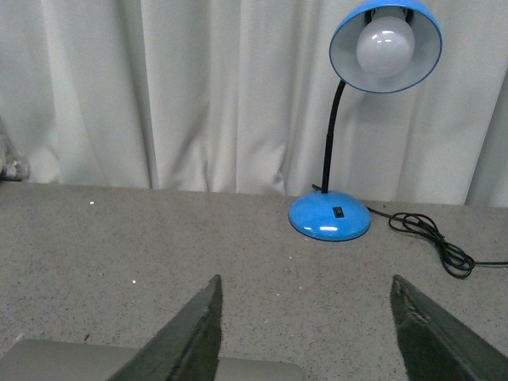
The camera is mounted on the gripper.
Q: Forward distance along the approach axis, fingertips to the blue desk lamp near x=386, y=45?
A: 0.311 metres in the pointing direction.
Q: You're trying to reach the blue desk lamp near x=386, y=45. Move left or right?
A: It's right for the blue desk lamp near x=386, y=45.
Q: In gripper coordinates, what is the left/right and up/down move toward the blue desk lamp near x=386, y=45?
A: Move the gripper 0.109 metres right and 0.041 metres up.
